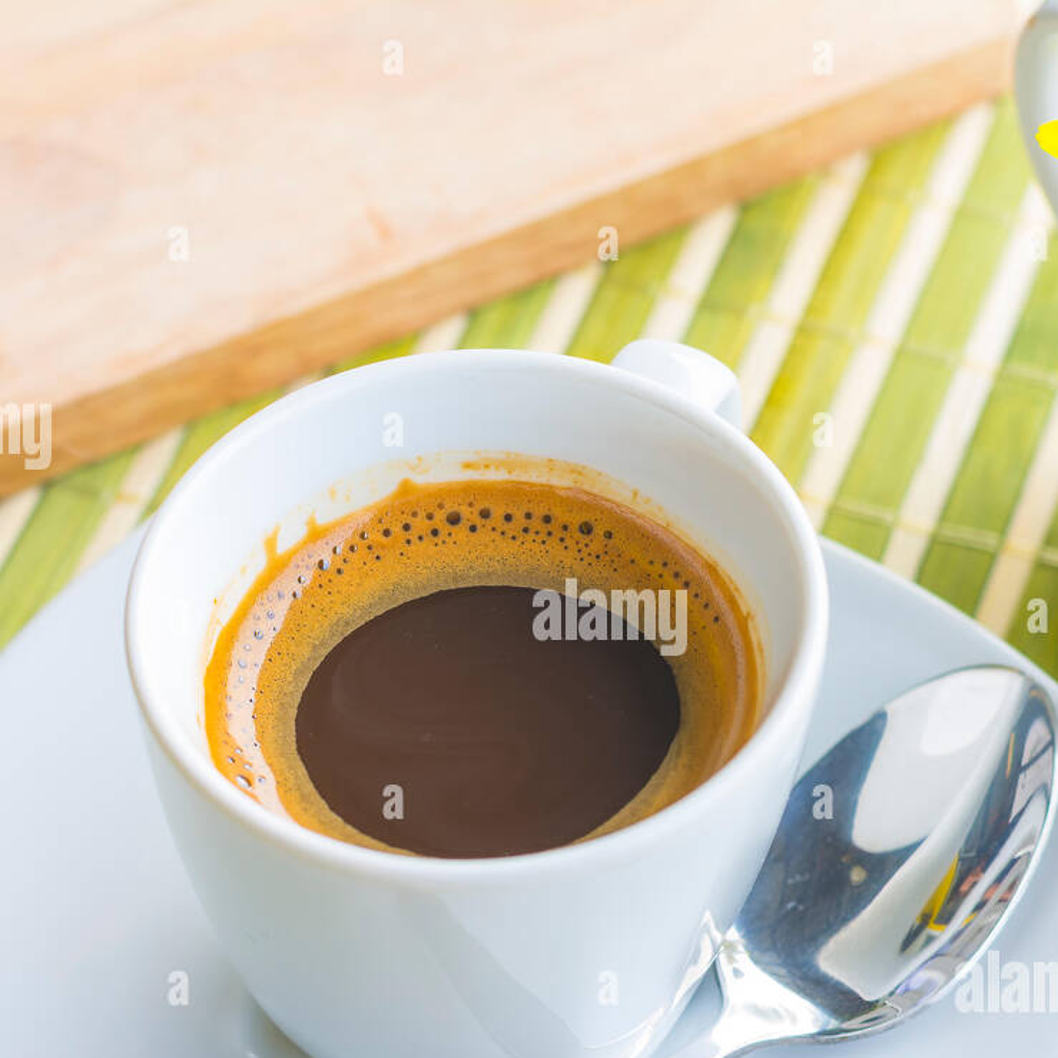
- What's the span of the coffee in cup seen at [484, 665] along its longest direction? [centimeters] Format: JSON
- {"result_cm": 5.8}
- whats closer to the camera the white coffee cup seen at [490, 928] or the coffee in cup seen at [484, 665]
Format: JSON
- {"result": "white coffee cup"}
